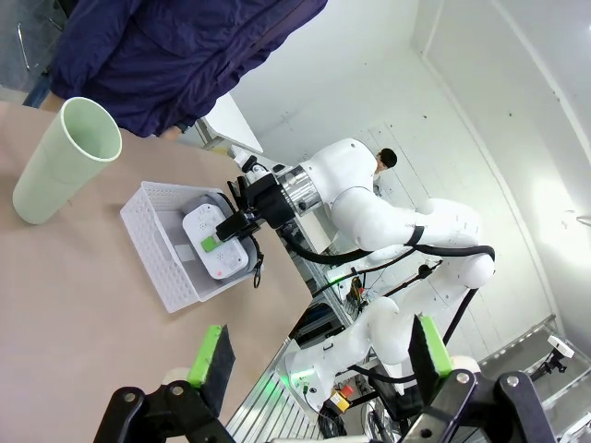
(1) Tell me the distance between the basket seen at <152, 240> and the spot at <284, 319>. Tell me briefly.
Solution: Roughly 0.474 m.
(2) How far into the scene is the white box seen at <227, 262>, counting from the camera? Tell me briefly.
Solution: 0.584 m from the camera.
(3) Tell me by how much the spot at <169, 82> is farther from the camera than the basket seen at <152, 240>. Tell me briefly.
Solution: Close to 0.114 m.
